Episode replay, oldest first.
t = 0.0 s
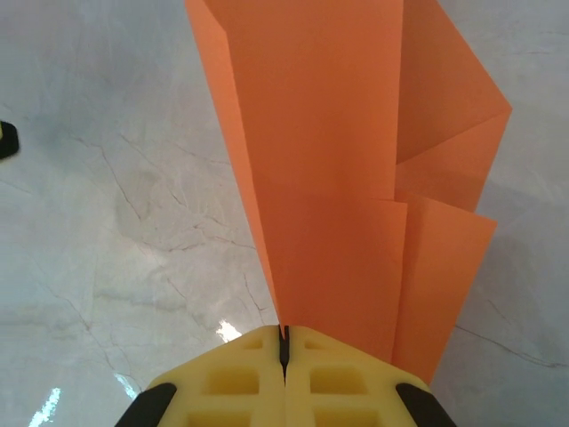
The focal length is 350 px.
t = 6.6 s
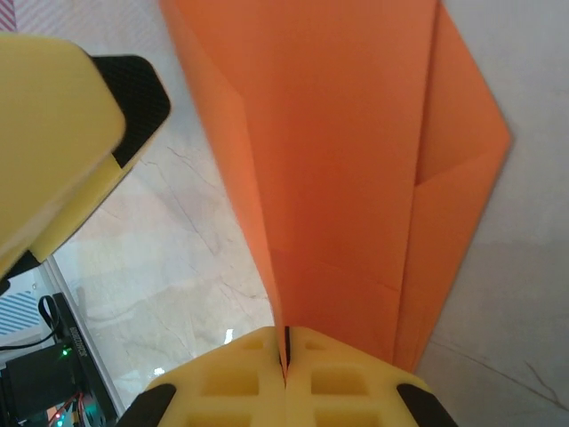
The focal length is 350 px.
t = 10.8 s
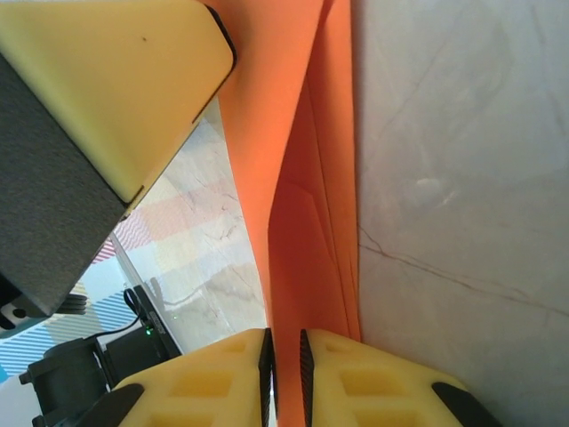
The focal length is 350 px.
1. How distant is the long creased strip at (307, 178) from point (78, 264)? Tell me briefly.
Best guess: 5.0 cm.
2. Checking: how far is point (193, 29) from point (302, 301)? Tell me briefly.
roughly 6.7 cm
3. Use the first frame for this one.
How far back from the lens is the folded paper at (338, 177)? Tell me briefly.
Depth: 10.5 cm.
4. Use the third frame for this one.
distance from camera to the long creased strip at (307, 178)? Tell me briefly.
The long creased strip at (307, 178) sits about 7.9 cm away.
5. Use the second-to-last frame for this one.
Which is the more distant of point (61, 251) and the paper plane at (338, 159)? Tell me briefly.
Point (61, 251) lies farther out.
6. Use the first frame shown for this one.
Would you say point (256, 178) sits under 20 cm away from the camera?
Yes.
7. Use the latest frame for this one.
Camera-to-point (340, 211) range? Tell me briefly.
7.4 cm or so.
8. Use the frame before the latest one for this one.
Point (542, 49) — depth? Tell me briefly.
Its depth is about 5.6 cm.
